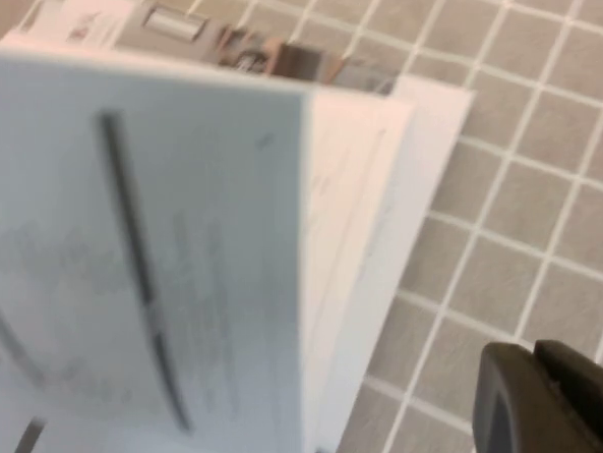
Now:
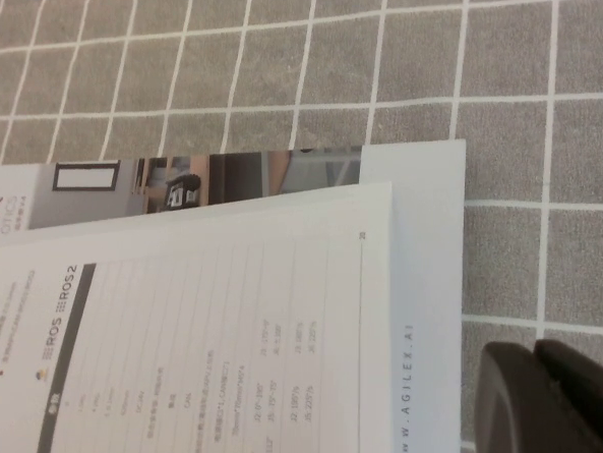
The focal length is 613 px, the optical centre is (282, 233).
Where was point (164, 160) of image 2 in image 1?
[243, 33]
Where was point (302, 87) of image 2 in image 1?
[369, 16]
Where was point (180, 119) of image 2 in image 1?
[264, 7]
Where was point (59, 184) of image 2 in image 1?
[148, 24]
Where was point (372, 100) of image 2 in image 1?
[417, 44]
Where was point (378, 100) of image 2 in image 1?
[423, 45]
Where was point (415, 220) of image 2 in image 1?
[420, 135]
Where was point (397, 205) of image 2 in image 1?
[411, 121]
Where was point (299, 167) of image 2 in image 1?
[348, 74]
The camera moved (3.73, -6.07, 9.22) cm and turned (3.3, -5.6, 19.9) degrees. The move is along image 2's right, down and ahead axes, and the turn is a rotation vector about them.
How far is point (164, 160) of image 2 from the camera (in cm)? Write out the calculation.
Match in image 1: (243, 33)
Lens distortion: small
With the camera's turn undone = (243, 33) rotated by (-3.3, 5.6, -19.9) degrees = (244, 86)
Parallax in x = 244 - 164 = 80 px
Pixels from centre = 244 - 282 = -38 px
Depth = (focal length · move right - pixels from centre · move ahead) / parallax = (613 · 3.73 - (-38) · 9.22) / 80 = (2286.49 - (-350.36)) / 80 = 2636.85 / 80 = 33.0 cm
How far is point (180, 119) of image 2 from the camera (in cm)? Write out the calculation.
Match in image 1: (264, 7)
Lens distortion: small
With the camera's turn undone = (264, 7) rotated by (-3.3, 5.6, -19.9) degrees = (254, 55)
Parallax in x = 254 - 180 = 74 px
Pixels from centre = 254 - 282 = -28 px
Depth = (focal length · move right - pixels from centre · move ahead) / parallax = (613 · 3.73 - (-28) · 9.22) / 74 = (2286.49 - (-258.16)) / 74 = 2544.65 / 74 = 34.4 cm
